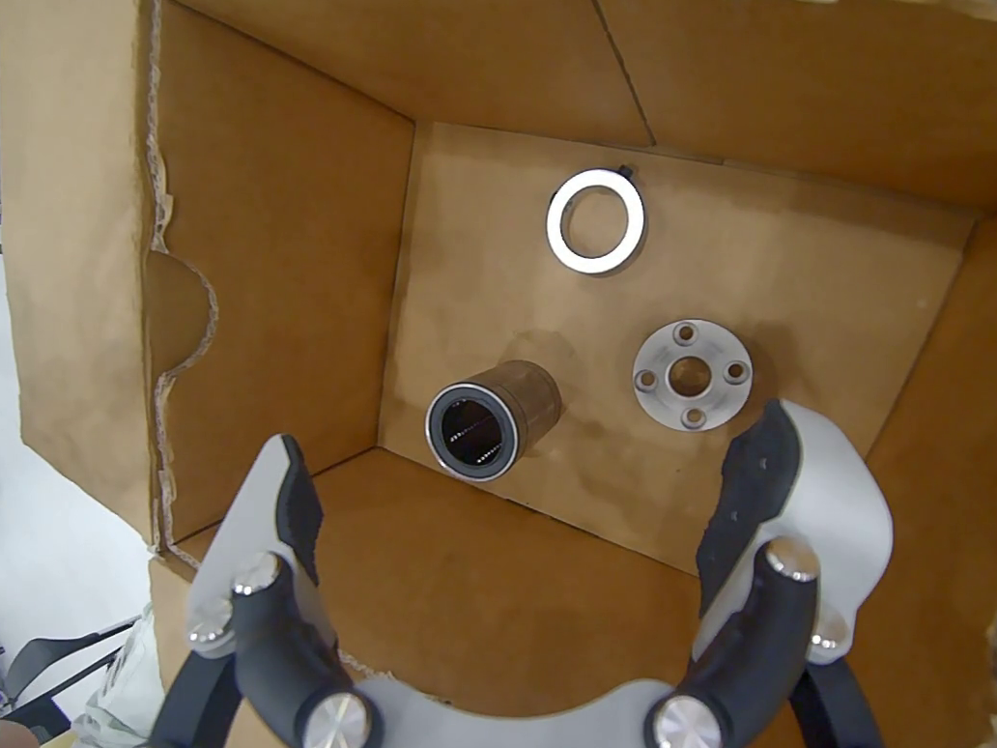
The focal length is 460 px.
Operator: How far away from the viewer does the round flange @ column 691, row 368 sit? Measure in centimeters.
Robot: 23 cm, roughly.
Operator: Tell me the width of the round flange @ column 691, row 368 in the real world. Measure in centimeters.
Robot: Somewhere near 6 cm.
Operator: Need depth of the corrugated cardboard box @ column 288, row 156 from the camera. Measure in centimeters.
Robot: 21 cm or so.
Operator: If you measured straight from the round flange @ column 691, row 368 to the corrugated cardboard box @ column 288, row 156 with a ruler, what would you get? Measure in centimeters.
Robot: roughly 21 cm
